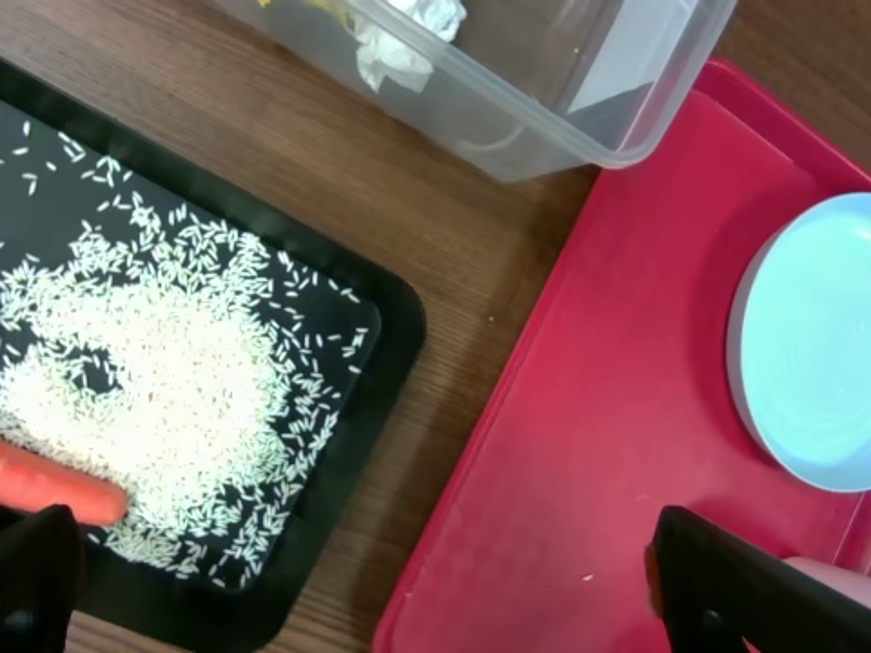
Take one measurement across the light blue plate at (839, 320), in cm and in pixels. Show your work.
True span ~ 18.5 cm
Edges: (839, 196), (839, 490)
Span in the image = 490 - 196 = 294 px
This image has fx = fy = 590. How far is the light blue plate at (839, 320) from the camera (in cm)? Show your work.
Depth = focal length * true span / span in the image = 590 * 18.5 / 294 = 37.1 cm
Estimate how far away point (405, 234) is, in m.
0.311
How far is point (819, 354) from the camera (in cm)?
37.5
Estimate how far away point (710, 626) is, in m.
0.082
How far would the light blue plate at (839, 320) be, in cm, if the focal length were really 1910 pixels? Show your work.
Depth = focal length * true span / span in the image = 1910 * 18.5 / 294 = 120.2 cm
